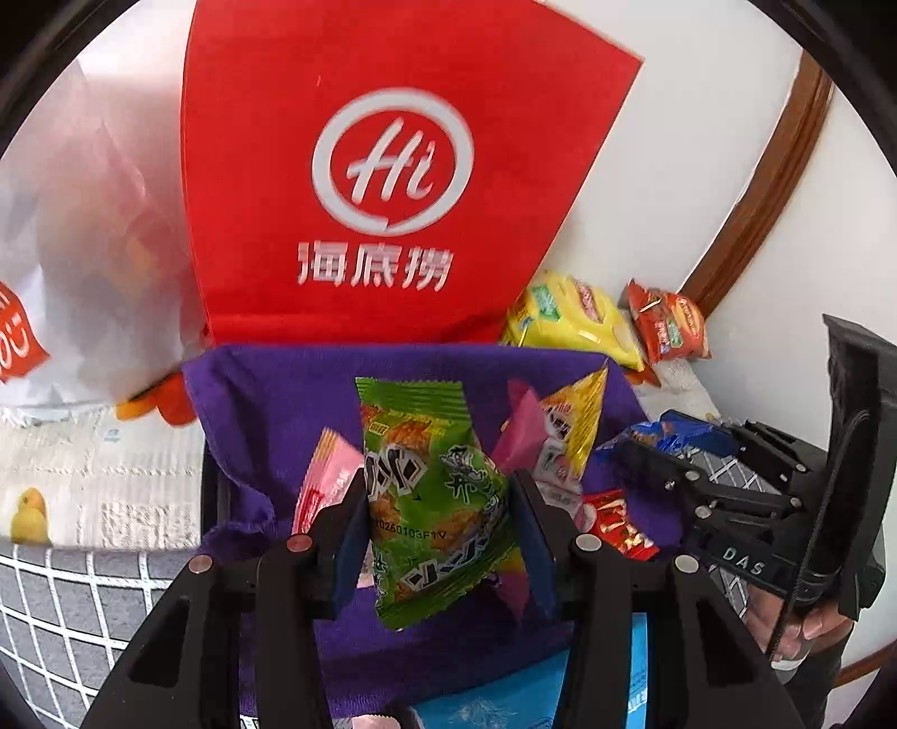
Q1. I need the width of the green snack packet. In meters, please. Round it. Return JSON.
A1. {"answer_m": 0.04}

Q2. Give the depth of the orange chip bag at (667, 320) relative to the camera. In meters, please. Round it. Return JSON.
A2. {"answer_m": 0.40}

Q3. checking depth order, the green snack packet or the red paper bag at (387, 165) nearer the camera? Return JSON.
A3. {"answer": "green snack packet"}

